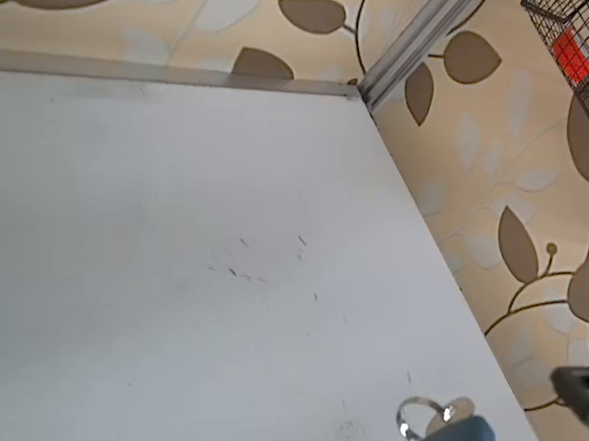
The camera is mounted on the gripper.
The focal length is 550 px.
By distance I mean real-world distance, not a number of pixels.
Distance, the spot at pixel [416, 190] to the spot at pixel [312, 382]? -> About 422 mm.
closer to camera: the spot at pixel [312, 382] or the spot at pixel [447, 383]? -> The spot at pixel [312, 382].
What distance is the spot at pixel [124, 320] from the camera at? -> About 525 mm.
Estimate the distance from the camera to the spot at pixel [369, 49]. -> About 844 mm.
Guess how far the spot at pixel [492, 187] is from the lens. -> About 787 mm.
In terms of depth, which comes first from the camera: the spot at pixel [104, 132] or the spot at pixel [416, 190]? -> The spot at pixel [104, 132].
